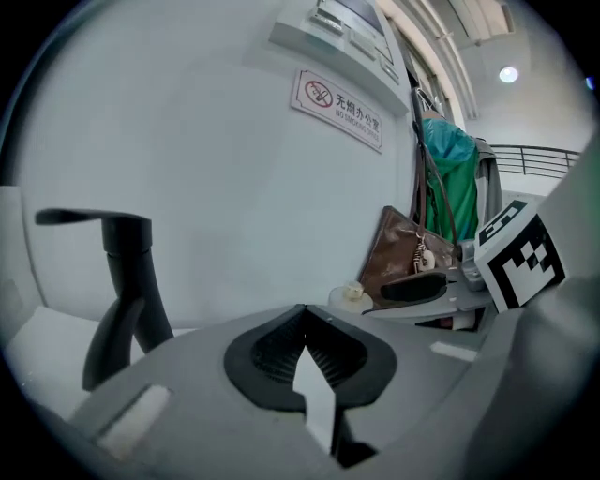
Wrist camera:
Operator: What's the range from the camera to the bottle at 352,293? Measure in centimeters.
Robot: approx. 18.5 centimeters
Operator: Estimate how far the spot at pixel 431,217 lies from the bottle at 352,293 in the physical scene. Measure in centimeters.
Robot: approx. 47.8 centimeters
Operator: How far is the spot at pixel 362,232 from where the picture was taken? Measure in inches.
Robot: approx. 12.1 inches
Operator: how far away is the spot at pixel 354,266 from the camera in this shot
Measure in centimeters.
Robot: approx. 31.8 centimeters
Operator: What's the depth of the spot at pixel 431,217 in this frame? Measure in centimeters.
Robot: approx. 40.2 centimeters
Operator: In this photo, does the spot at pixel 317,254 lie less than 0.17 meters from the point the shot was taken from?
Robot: nope
